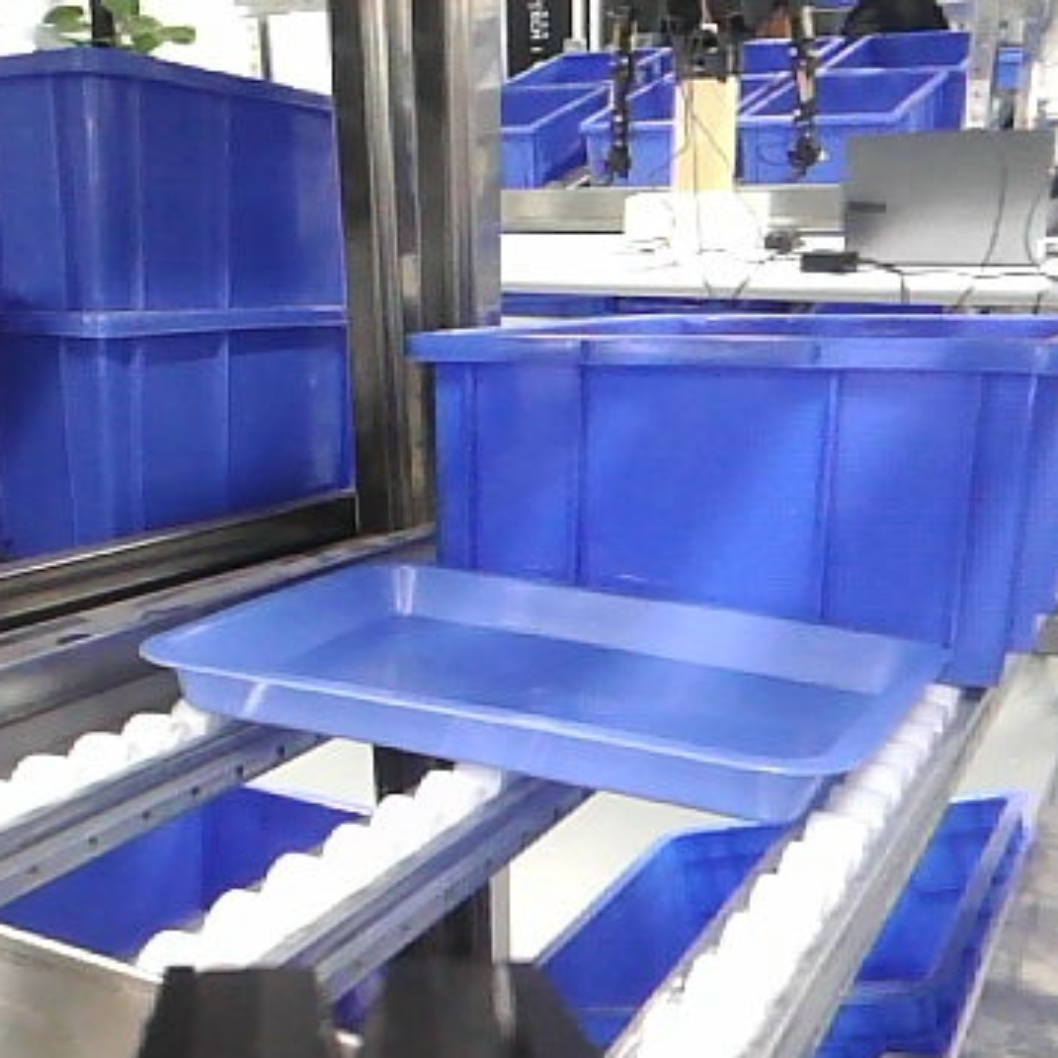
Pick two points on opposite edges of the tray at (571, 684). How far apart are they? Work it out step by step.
True size ≈ 32.4 cm
Edge pixels: (208, 622), (885, 739)
Size in pixels = sqrt((885 - 208)^2 + (739 - 622)^2) = 687 px
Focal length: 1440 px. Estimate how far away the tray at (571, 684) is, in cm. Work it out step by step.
Depth = focal length * true size / size in pixels = 1440 * 32.4 / 687 = 67.9 cm
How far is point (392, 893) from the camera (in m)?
0.523
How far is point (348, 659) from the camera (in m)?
0.743
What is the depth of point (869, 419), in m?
0.715
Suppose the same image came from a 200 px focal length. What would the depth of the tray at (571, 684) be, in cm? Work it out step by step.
Depth = focal length * true size / size in pixels = 200 * 32.4 / 687 = 9.4 cm
